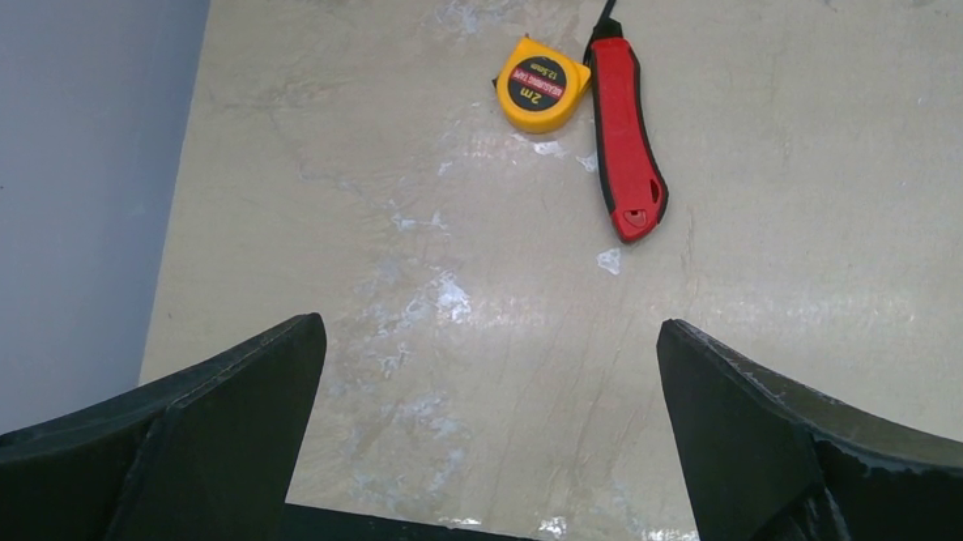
Q: How far away along the pointing direction is the yellow tape measure at pixel (544, 79) from the gripper fingertips (millimetres)? Answer in a sentence.
A: To be level with the yellow tape measure at pixel (544, 79), the gripper must still advance 254 mm.
Q: What lateral offset do the fingertips have to make up to be aligned with the yellow tape measure at pixel (544, 79) (millimetres)? Answer in a sentence.
A: The lateral move that lines the hand up with the yellow tape measure at pixel (544, 79) is 25 mm right.
